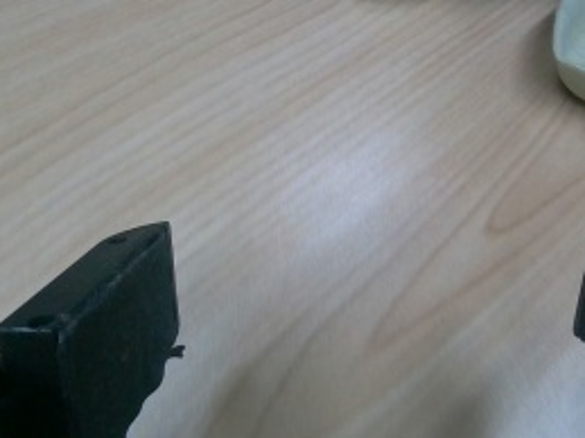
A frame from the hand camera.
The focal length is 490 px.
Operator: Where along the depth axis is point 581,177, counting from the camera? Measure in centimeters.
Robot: 15.1 cm
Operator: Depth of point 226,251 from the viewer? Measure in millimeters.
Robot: 138 mm
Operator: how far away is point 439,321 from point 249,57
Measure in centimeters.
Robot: 11.7 cm
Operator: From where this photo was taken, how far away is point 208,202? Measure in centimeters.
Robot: 14.8 cm
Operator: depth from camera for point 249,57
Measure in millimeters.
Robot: 184 mm
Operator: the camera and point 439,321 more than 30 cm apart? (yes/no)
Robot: no
